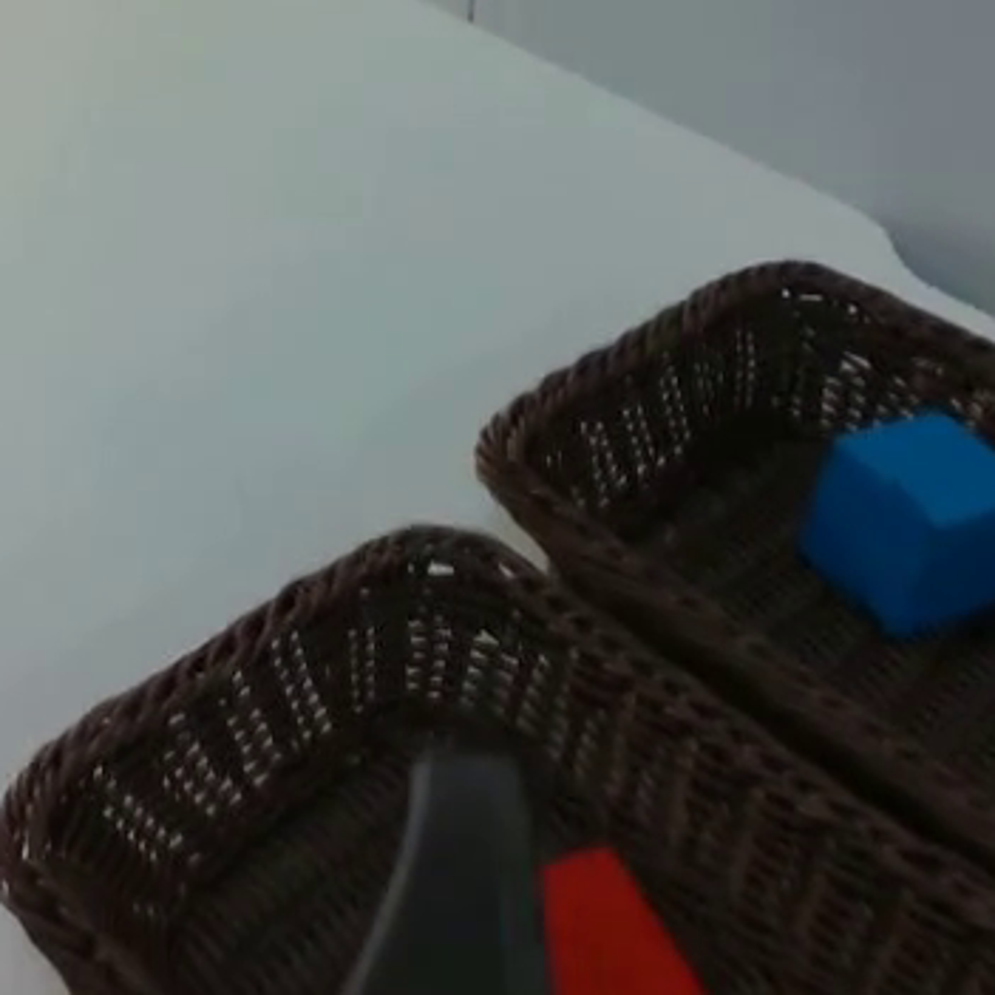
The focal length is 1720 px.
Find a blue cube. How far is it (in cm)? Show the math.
Location: (919, 525)
Edges: (857, 603), (980, 440)
Apparent span = sqrt((980 - 857)^2 + (603 - 440)^2) = 204 px
Real span ≈ 6.7 cm
Distance from the camera = focal length * real span / apparent span = 1720 * 6.7 / 204 = 56.5 cm
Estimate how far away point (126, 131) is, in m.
0.874
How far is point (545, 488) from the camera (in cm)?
55.2
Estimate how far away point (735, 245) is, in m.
0.799
